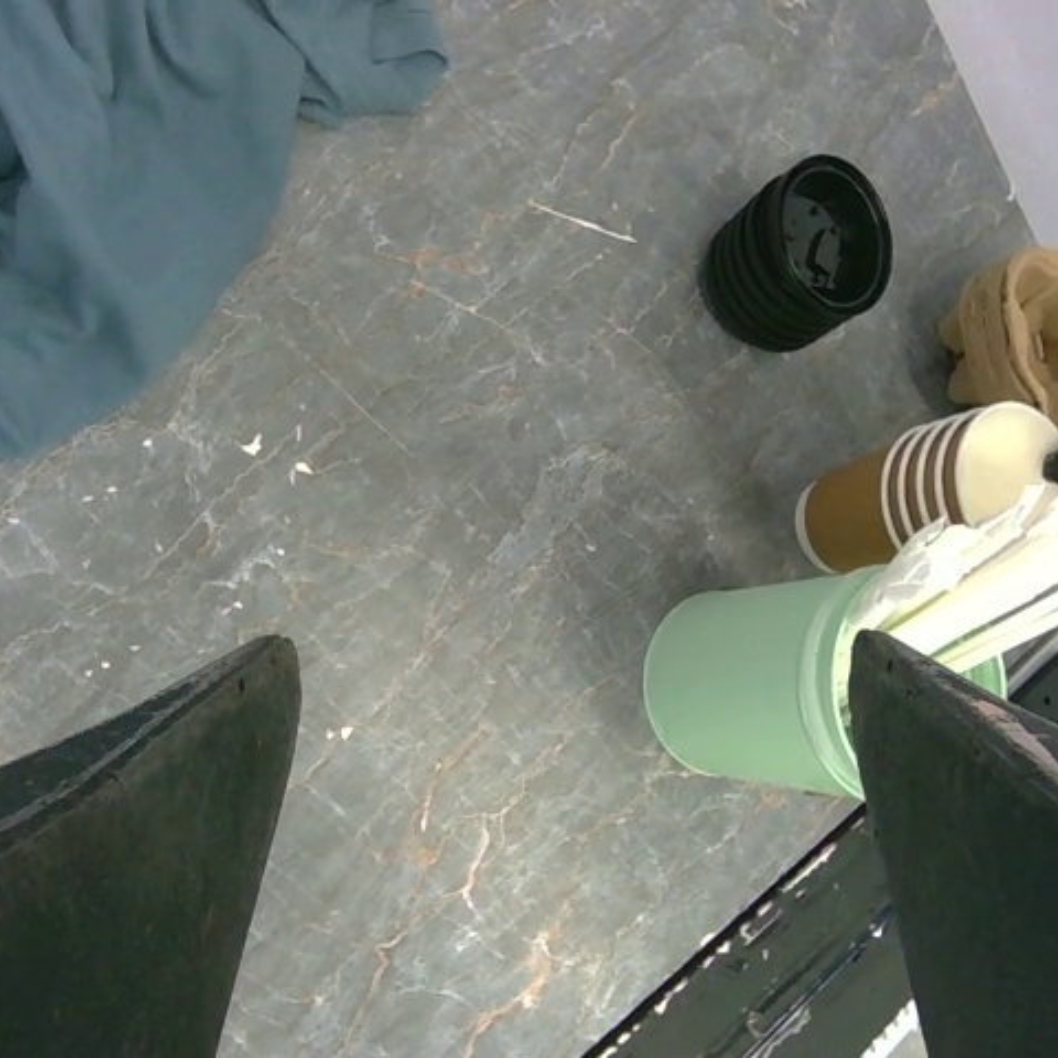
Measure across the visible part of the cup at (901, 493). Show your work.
True span ≈ 15.2 cm
Endpoints: (797, 538), (1055, 428)
Span in the image = √((1055 − 797)² + (538 − 428)²) = 280 px
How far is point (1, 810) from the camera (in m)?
0.081
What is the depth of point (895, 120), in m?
0.680
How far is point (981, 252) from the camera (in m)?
0.703
